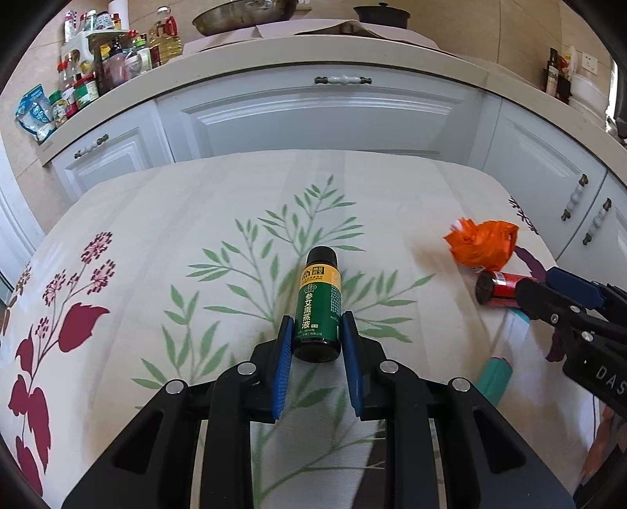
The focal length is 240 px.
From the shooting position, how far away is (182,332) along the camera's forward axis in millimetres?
131

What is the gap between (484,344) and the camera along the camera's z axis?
0.388 feet

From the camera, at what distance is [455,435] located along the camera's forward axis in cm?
4.7

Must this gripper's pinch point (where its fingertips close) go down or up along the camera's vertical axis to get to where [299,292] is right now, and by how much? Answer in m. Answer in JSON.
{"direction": "up", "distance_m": 0.019}

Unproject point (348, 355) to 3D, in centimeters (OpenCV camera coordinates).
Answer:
(1.2, 3.6, 8.8)

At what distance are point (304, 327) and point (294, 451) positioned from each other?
0.064 metres

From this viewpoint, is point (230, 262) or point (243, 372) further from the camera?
point (230, 262)

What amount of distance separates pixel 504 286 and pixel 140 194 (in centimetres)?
40.8

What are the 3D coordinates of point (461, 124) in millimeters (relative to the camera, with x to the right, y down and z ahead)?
(396, -381, 491)

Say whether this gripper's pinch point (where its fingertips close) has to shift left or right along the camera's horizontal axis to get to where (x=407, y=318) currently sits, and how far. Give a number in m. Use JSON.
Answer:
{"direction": "right", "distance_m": 0.055}

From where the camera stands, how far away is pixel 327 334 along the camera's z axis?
0.342 ft

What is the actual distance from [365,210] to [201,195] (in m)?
0.175

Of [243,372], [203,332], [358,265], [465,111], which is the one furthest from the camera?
[465,111]

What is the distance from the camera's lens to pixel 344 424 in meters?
0.098

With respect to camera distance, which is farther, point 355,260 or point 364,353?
point 355,260

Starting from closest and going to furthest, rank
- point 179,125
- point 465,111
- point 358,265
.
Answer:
point 358,265 < point 179,125 < point 465,111

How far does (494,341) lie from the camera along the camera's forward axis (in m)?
0.118

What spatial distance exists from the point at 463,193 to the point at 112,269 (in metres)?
0.377

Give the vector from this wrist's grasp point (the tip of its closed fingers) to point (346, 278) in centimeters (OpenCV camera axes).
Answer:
(2.0, -2.4, 2.6)

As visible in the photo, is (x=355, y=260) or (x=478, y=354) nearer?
(x=478, y=354)

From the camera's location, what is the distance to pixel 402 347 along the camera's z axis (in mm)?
124

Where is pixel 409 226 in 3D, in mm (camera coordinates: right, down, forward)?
(78, -30, 190)

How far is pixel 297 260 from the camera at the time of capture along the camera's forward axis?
0.168 metres

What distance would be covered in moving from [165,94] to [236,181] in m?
0.342

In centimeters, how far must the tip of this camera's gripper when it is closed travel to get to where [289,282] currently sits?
3.8

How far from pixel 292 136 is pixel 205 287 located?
1.427 feet

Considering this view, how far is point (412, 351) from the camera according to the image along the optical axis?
4.78 inches
